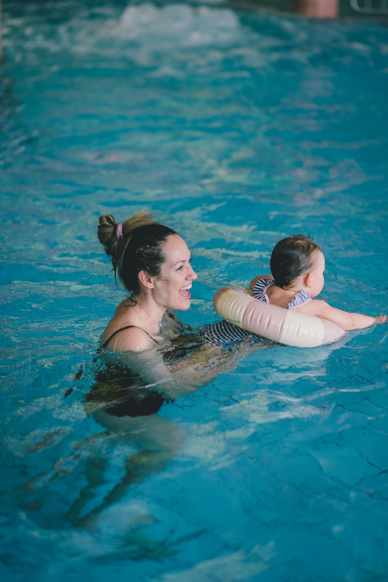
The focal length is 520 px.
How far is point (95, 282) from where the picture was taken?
15.9ft

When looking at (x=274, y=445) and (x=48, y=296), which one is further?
(x=48, y=296)

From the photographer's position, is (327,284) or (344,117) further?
(344,117)

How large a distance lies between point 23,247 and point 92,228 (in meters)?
0.85

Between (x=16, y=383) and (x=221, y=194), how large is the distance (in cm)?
406

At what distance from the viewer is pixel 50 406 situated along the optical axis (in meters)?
3.11

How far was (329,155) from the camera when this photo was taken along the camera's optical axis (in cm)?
764

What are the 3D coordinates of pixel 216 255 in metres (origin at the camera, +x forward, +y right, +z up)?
(5.29, 0.23, 0.36)

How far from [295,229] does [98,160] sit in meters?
3.41

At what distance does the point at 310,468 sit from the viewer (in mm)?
2750

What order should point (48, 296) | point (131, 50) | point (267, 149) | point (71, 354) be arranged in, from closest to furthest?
point (71, 354) < point (48, 296) < point (267, 149) < point (131, 50)

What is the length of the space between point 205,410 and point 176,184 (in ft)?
14.4

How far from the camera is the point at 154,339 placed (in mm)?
3211

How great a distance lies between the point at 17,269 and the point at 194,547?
3.38 m

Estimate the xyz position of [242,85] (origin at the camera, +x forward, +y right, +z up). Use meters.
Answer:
(10.99, 1.02, 4.35)

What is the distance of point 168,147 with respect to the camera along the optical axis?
8.13 m

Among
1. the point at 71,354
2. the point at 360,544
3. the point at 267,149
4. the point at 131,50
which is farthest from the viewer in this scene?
the point at 131,50

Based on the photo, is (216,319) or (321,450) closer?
(321,450)

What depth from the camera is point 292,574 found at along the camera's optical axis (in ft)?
7.35

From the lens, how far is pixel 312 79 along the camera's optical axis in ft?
36.4

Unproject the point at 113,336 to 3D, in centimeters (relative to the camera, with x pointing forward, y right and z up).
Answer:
(310, -48, -27)

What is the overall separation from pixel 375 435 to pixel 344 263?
8.11 ft

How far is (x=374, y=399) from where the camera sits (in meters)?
3.22
